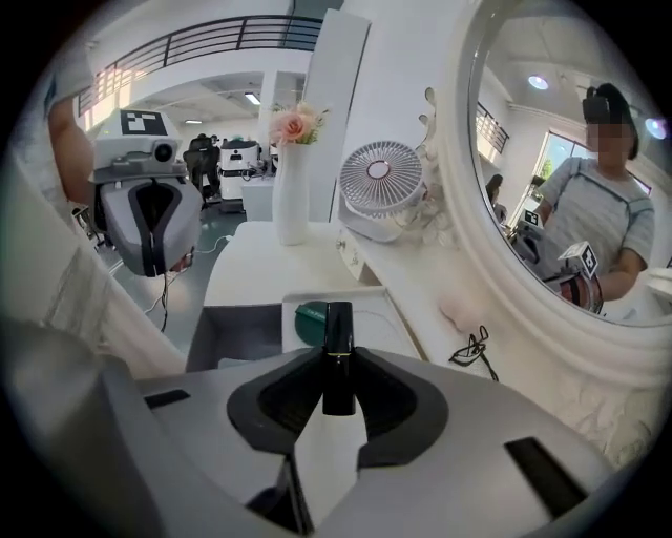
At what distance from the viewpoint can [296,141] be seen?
0.251m

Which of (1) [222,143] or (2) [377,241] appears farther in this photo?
(1) [222,143]

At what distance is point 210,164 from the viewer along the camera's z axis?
1747 millimetres

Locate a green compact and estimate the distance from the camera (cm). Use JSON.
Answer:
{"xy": [311, 321], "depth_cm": 15.9}

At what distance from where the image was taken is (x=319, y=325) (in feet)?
0.515

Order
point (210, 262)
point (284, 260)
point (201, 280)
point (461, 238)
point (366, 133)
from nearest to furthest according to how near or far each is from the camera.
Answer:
point (461, 238) < point (284, 260) < point (366, 133) < point (201, 280) < point (210, 262)

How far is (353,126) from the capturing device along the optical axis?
2.193ft

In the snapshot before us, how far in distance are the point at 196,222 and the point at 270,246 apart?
29.2cm

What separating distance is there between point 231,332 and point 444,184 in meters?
0.404

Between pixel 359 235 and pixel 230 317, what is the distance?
259 mm

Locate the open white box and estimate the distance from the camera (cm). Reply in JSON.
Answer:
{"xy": [380, 315], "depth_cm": 19.2}

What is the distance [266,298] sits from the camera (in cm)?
26.8

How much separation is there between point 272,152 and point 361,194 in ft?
8.463

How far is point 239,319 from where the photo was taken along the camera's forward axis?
187 mm

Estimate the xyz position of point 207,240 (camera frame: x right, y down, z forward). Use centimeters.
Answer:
(-158.7, -37.0, 157.8)

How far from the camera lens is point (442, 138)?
196 millimetres

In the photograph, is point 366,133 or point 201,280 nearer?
point 366,133

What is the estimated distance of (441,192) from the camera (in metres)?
0.234

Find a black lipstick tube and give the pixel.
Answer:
(337,326)

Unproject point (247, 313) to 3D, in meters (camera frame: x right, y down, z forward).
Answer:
(-0.117, 0.055, 0.183)
